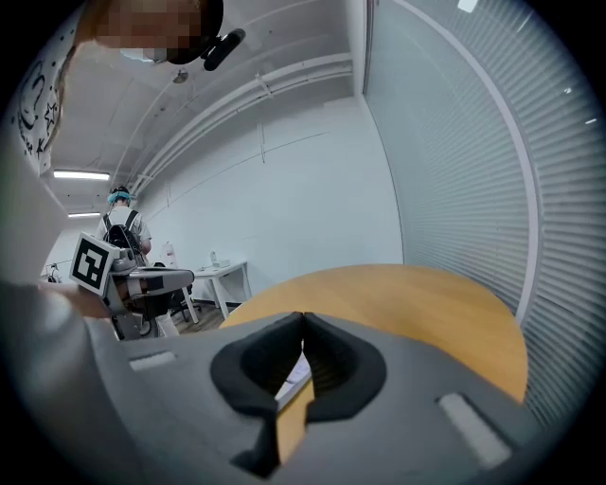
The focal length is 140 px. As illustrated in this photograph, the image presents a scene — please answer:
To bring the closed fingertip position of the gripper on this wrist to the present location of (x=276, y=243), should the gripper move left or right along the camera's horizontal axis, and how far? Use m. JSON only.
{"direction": "left", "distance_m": 0.343}

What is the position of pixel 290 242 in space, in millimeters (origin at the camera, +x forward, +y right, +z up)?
(1796, -171, -14)

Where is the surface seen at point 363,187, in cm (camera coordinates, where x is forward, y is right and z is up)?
(151.0, 68.3, 63.1)

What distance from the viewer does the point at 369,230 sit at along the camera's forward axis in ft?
5.056

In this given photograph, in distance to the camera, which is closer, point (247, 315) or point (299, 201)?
point (247, 315)

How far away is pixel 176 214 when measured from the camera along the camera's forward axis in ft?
7.776

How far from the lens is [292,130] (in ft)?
5.374

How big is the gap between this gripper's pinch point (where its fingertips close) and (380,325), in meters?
0.367

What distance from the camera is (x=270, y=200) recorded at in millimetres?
1805

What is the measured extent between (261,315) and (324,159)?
173.1 cm

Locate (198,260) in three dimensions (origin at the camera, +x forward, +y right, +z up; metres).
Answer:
(2.287, -1.957, -0.354)

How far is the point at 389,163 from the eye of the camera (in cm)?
112.3

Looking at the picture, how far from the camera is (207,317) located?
1886 mm

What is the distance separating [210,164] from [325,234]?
2.265 metres

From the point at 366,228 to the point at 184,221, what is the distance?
3.180 metres

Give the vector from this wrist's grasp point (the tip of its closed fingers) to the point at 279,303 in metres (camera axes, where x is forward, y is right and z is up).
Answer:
(0.481, -0.097, -0.216)

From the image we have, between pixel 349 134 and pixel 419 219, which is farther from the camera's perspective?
pixel 349 134

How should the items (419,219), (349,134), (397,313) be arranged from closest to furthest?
(397,313)
(419,219)
(349,134)

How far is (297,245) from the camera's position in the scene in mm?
1775

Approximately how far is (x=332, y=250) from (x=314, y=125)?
1647mm

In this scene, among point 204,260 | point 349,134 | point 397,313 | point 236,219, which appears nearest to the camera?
point 397,313

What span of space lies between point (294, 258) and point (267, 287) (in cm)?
61.1

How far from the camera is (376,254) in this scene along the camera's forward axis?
1.544 metres

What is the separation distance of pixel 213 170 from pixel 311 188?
5.697 ft

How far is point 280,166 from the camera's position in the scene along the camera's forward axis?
172.3cm

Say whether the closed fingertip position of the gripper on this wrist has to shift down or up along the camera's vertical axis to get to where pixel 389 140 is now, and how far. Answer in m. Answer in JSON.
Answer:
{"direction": "up", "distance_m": 0.942}

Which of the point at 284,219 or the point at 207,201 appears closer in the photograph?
the point at 284,219
